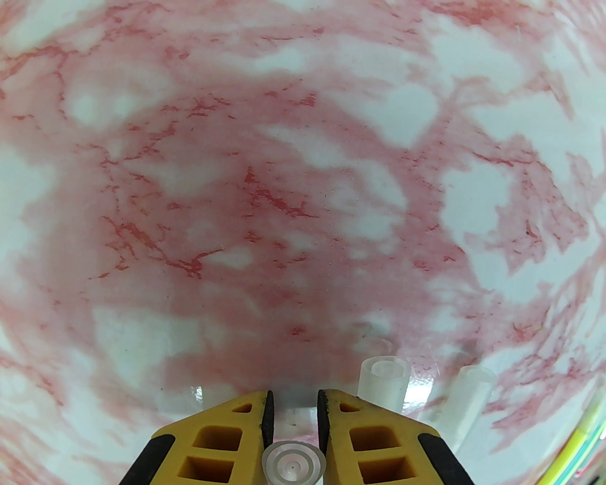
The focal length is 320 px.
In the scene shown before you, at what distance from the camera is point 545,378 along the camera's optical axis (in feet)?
0.348

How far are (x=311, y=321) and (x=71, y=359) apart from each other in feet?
0.280

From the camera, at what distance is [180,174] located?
80mm

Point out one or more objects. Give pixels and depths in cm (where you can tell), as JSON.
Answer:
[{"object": "clear cap", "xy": [294, 465]}, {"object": "table", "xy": [189, 189], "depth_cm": 8.1}, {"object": "loose cap", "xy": [383, 381], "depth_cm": 9.3}]

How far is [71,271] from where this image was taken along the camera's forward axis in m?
0.081

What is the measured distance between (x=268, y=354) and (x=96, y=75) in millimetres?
100

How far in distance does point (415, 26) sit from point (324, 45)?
0.032 metres

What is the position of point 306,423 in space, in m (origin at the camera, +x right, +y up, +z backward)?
(0.004, -0.060, -0.095)

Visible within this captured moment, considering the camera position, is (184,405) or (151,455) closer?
(151,455)

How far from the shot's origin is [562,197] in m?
0.090

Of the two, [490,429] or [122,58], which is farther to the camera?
[490,429]

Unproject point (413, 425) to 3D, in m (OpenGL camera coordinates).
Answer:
(0.029, -0.044, -0.065)

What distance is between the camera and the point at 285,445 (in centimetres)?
6.2

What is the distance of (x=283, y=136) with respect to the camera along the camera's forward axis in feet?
0.264

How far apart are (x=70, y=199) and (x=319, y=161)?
7.4 cm

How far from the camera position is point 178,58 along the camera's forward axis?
74 millimetres

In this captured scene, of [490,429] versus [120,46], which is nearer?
[120,46]

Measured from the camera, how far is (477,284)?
0.302 ft
